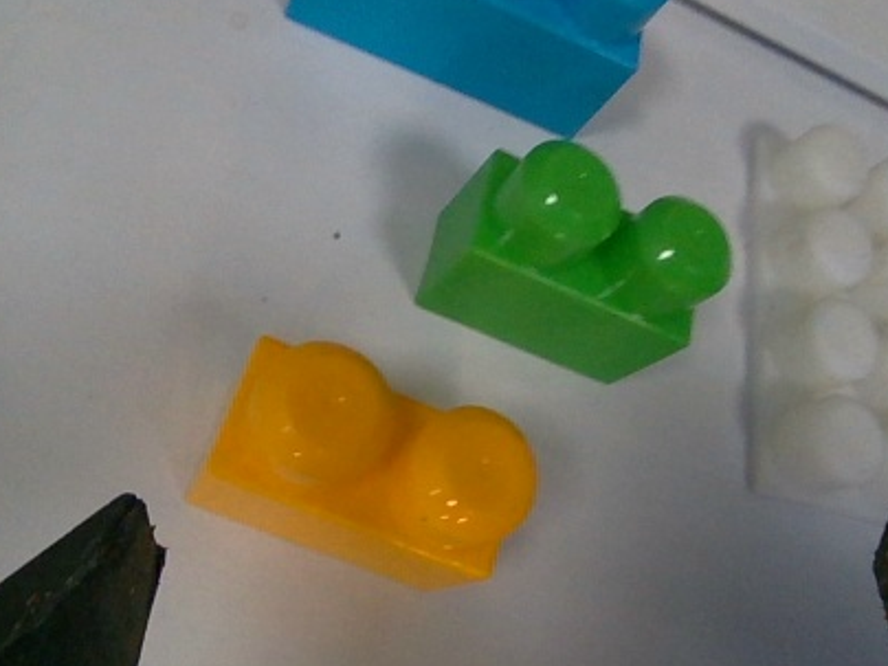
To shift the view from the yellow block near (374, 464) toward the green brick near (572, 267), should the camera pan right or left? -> Right
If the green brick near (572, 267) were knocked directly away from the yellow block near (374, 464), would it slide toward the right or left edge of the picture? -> Right
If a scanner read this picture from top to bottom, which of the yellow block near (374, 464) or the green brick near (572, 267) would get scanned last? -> The yellow block
